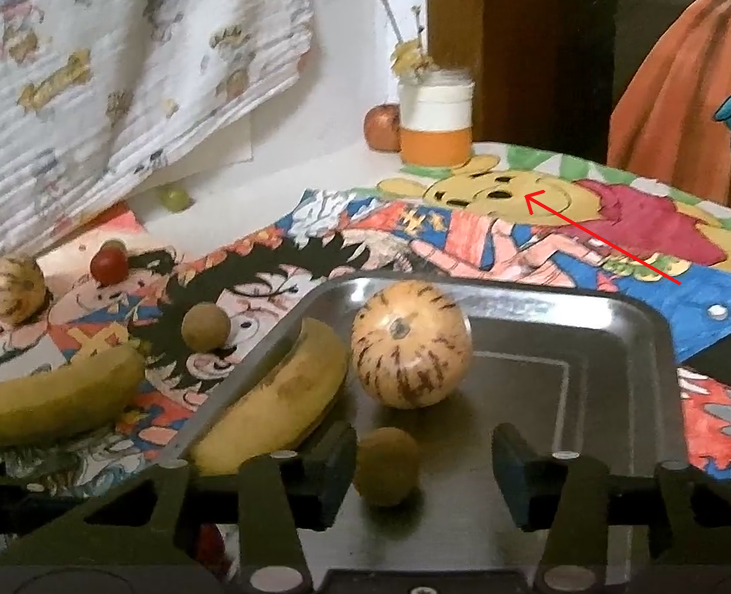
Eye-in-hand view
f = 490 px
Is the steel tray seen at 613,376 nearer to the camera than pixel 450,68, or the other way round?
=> steel tray seen at 613,376
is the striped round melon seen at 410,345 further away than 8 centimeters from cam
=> Yes.
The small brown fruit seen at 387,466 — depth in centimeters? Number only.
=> 16.7
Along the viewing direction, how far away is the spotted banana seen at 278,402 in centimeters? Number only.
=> 19.5
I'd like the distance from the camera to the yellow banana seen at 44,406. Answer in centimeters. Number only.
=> 19.6
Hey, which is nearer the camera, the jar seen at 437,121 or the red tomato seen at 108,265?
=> red tomato
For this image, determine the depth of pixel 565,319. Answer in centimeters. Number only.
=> 25.2
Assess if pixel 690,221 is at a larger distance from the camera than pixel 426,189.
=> No.
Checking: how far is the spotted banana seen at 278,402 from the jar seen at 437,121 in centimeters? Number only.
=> 38.8
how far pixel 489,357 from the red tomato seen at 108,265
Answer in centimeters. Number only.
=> 28.5
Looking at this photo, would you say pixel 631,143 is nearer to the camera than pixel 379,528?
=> No.
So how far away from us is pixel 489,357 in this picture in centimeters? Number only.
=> 24.1
